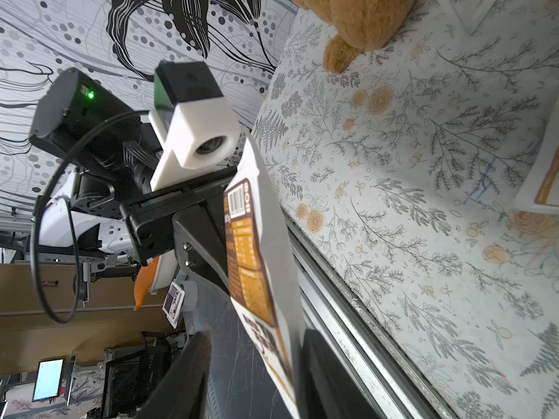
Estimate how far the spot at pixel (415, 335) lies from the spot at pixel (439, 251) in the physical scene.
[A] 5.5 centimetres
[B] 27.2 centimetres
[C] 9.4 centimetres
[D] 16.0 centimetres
[C]
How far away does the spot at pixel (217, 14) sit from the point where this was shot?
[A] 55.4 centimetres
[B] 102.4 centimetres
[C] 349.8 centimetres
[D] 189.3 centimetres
[A]
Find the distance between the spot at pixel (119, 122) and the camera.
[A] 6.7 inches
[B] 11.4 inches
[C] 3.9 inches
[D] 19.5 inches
[A]
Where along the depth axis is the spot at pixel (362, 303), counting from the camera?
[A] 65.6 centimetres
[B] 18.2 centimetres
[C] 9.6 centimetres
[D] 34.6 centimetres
[D]
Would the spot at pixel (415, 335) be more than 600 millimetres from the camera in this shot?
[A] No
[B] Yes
[A]
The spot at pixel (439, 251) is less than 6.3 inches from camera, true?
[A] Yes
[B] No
[B]
